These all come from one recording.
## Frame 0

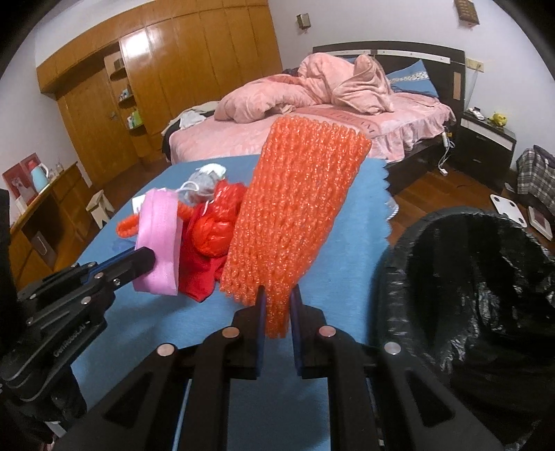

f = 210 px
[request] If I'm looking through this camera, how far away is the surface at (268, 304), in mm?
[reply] 116
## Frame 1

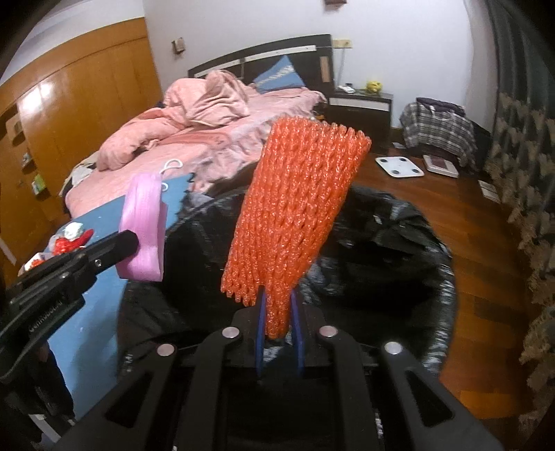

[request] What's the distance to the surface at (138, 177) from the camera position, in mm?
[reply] 142
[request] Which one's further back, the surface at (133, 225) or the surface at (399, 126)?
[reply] surface at (399, 126)
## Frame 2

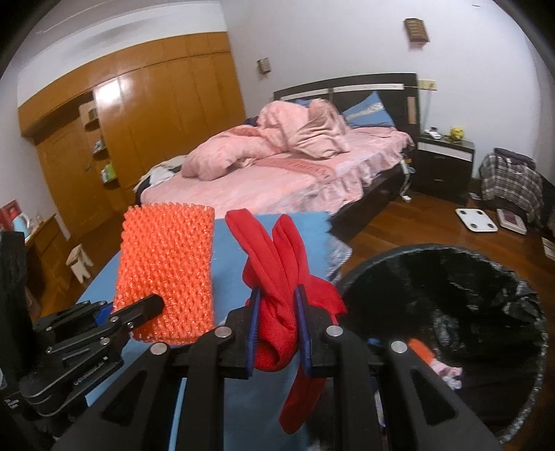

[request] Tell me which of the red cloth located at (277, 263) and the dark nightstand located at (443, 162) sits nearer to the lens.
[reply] red cloth
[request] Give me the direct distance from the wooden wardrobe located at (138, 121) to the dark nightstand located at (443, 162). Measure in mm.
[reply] 3518
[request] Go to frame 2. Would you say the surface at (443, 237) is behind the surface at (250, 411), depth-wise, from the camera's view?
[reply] Yes.
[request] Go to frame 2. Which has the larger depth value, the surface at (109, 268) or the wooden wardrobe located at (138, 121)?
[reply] wooden wardrobe located at (138, 121)
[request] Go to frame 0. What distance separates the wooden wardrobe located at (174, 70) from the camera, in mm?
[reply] 1969
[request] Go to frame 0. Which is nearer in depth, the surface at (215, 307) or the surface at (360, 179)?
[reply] surface at (215, 307)
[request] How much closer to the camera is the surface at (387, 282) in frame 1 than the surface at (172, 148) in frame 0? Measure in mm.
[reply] 1031
